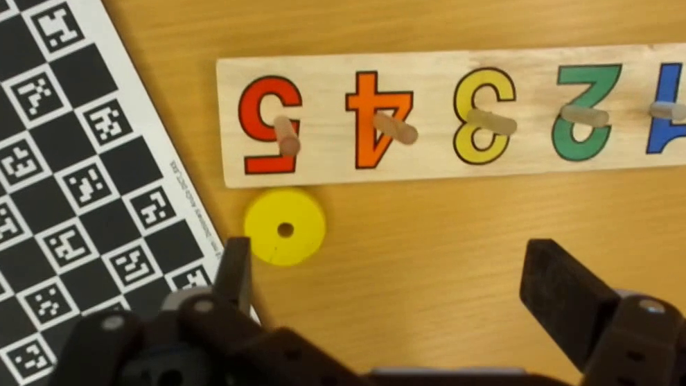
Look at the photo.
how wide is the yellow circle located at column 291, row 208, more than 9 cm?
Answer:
no
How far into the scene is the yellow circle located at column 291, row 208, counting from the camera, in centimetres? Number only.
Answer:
22.3
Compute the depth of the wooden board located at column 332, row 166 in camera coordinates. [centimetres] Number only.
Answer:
21.7
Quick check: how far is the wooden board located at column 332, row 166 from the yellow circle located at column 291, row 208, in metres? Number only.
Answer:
0.026
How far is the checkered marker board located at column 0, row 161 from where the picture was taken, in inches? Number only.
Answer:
8.1
